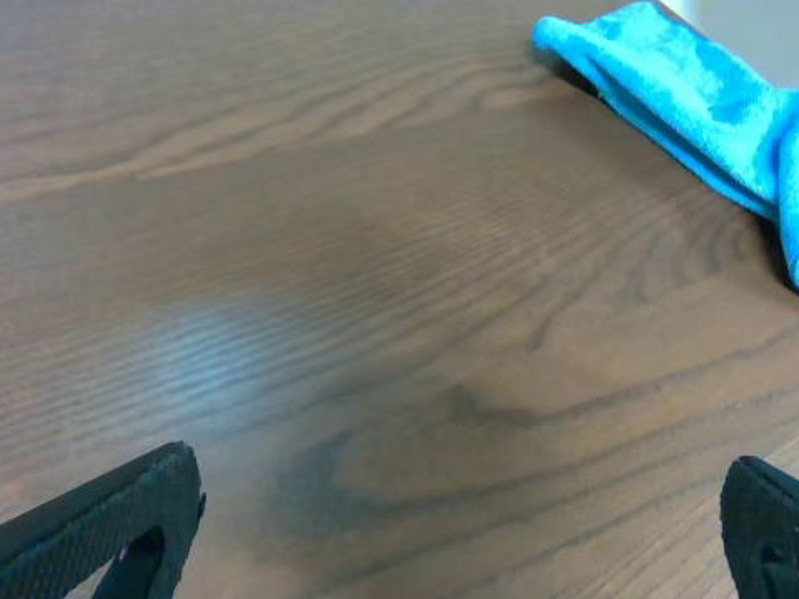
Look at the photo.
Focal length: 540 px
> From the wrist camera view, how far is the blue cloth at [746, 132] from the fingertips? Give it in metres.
roughly 0.37 meters
